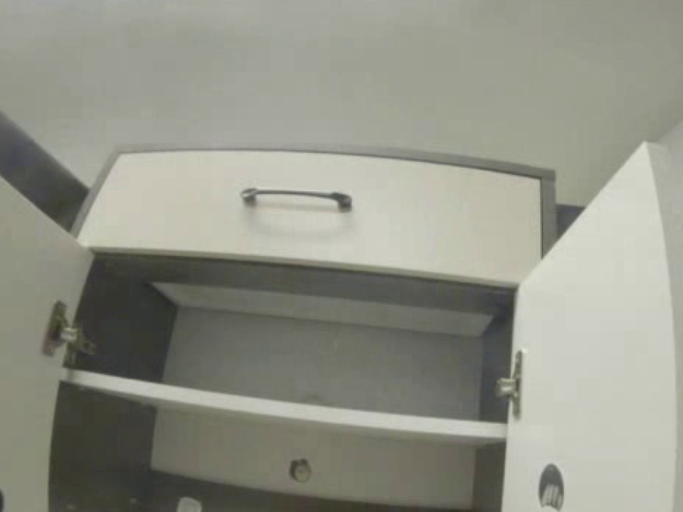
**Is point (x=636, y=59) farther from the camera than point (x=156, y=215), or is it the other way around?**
Point (x=636, y=59)

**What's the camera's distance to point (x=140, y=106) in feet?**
About 7.5 feet

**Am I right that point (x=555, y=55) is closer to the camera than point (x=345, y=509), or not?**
No

